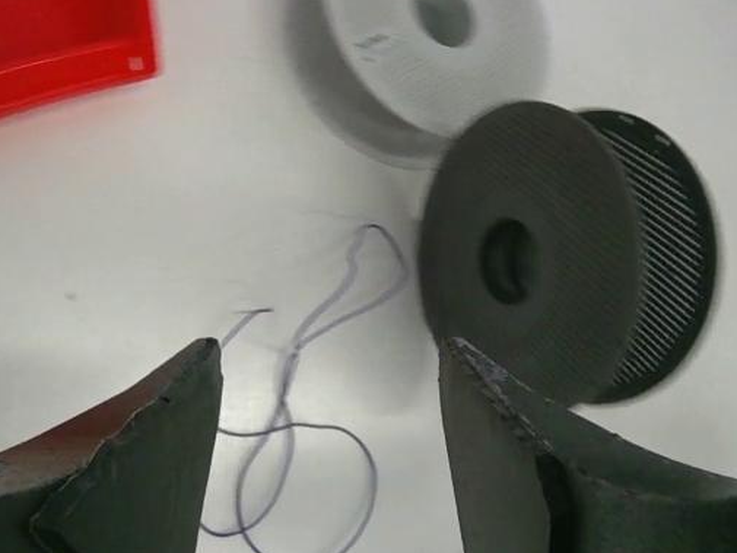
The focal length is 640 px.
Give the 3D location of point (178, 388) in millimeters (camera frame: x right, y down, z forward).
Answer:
(-32, 19, 104)

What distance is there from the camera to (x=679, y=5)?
2.379 feet

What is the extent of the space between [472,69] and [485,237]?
5.23 inches

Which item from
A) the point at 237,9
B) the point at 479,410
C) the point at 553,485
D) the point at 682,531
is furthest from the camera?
the point at 237,9

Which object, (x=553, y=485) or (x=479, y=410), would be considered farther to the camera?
(x=479, y=410)

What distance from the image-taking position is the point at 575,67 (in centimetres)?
62.2

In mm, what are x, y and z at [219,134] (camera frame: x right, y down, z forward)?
(-104, -98, 436)

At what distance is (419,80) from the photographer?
1.449 ft

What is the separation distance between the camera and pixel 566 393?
0.365 meters

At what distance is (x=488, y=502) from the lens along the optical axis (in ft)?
0.333

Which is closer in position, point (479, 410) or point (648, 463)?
point (648, 463)

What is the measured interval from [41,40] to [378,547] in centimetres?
40.1

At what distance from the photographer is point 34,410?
0.353 m

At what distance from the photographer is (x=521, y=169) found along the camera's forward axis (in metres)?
0.388

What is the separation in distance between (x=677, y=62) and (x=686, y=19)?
64mm

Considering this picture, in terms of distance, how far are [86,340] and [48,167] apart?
0.359 feet

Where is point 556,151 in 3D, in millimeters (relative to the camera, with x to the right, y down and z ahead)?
(106, -71, 362)

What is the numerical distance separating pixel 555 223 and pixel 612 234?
40 mm

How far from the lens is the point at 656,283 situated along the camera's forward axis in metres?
0.346

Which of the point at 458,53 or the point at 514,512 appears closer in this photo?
the point at 514,512

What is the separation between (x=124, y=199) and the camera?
0.397 meters

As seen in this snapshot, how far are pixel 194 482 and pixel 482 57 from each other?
0.426 meters

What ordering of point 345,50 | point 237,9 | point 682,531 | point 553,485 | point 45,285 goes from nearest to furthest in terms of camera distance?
1. point 682,531
2. point 553,485
3. point 45,285
4. point 345,50
5. point 237,9
